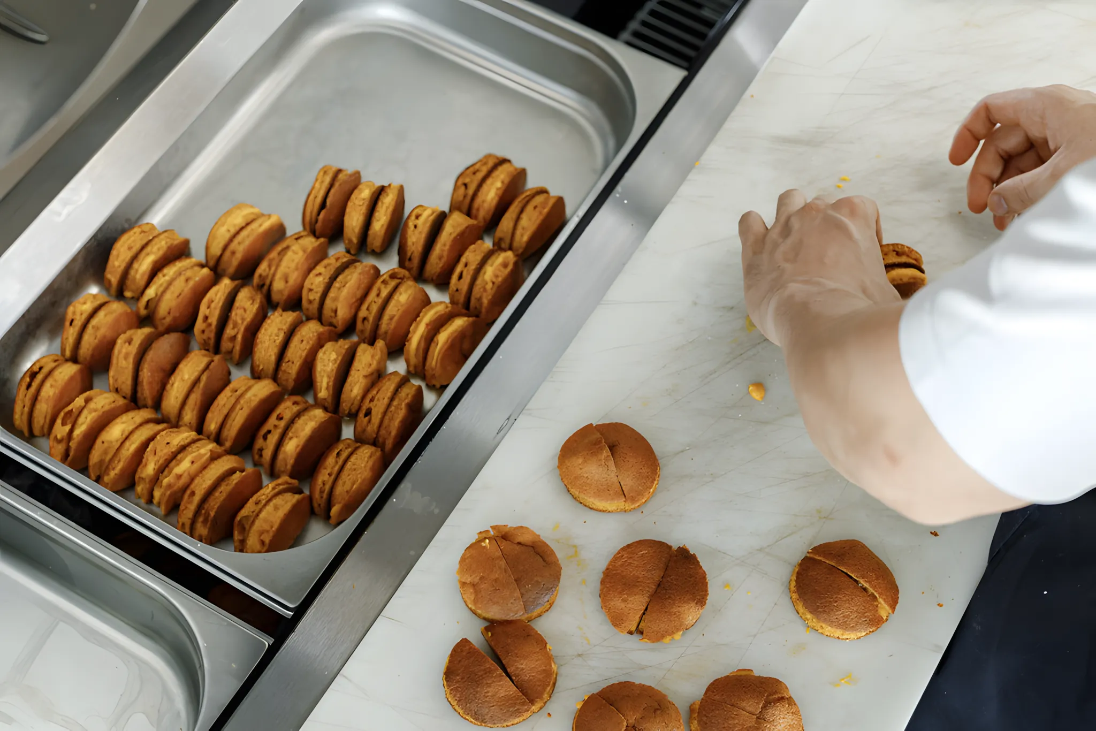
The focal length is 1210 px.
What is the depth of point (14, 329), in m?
0.88
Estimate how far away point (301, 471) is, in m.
0.85
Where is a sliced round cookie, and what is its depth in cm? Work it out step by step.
Location: (355, 482)
Opposite edges: (331, 524), (376, 447)
Size in pixels = √((376 - 331)² + (524 - 447)²) = 89 px
Physical size ≈ 6.0 cm
Distance from the camera = focal length × physical size / size in pixels = 1210 × 6.0 / 89 = 81.6 cm
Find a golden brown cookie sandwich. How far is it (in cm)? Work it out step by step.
Location: (843, 589)
Opposite edges: (791, 572), (897, 607)
Size in pixels = √((897 - 791)² + (607 - 572)²) = 112 px
Physical size ≈ 6.7 cm
Distance from the camera = focal length × physical size / size in pixels = 1210 × 6.7 / 112 = 72.4 cm
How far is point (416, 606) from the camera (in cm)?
74.4
